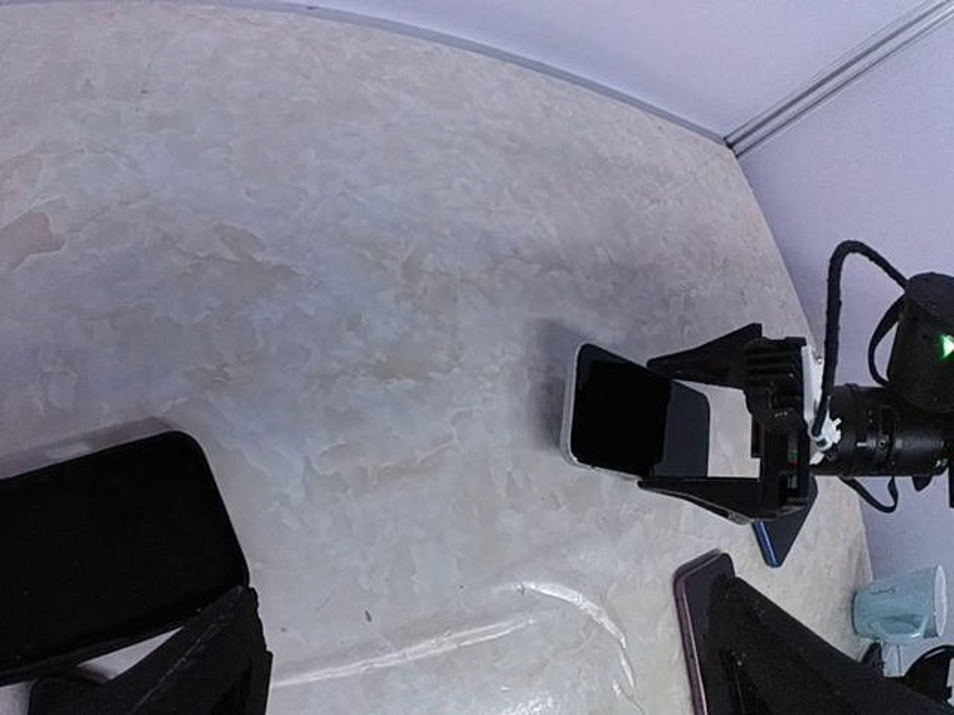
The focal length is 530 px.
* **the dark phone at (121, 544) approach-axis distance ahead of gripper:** 2.2 inches
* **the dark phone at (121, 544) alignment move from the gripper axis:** Left: 5.6 inches and down: 2.1 inches
